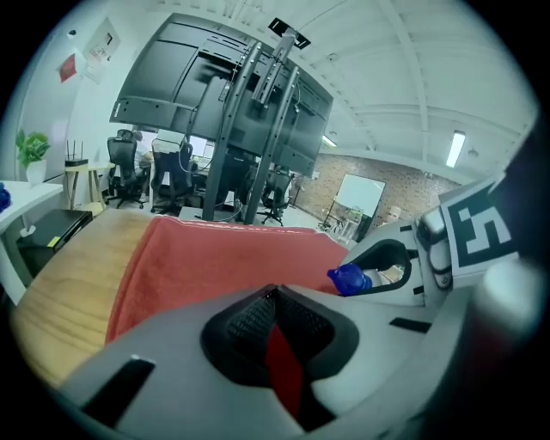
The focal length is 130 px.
Looking through the camera, the spot at (x=280, y=242) is about 0.39m away.
The spot at (x=371, y=140) and the spot at (x=184, y=278) are 4.98m apart.
Measured from the camera, the spot at (x=371, y=140) is 3.16m away.
From the lens, the spot at (x=309, y=185) is about 5.51m away.
The depth of the spot at (x=161, y=155) exceeds that of the spot at (x=184, y=278) by 1.01m.
The estimated depth of the spot at (x=345, y=179) from the camera is 3.70m.
The actual distance between the spot at (x=280, y=242) and the spot at (x=348, y=137) is close to 4.90m.
